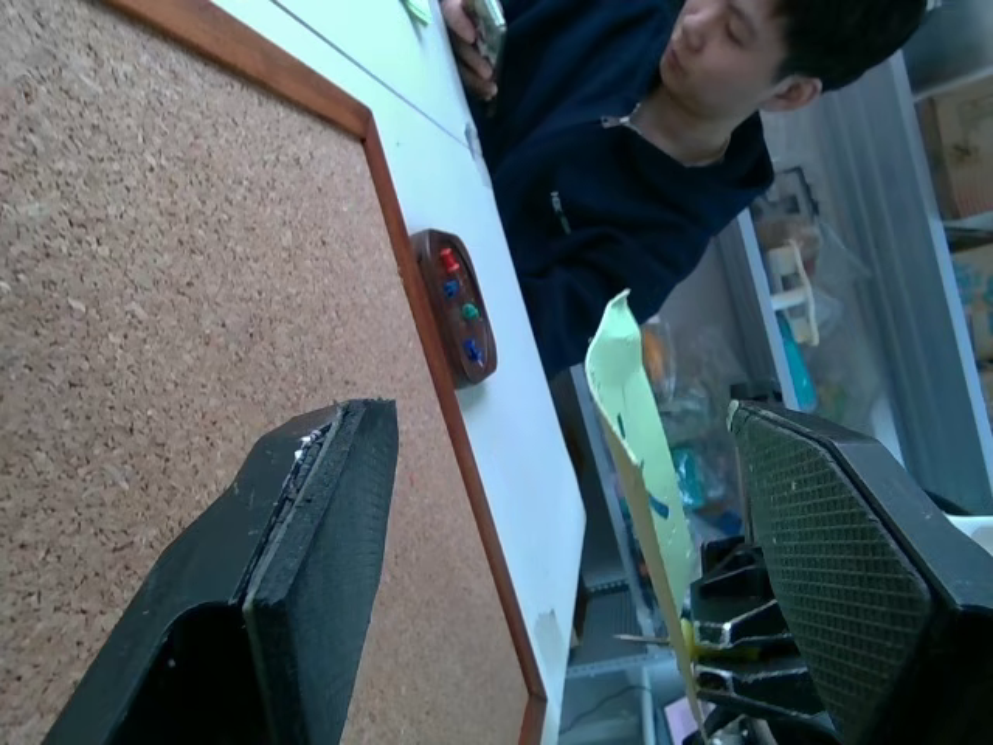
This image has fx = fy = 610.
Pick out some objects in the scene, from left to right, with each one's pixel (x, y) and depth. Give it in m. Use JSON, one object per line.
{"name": "cork board", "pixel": [194, 263], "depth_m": 0.143}
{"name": "cardboard box", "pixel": [956, 126], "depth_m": 1.014}

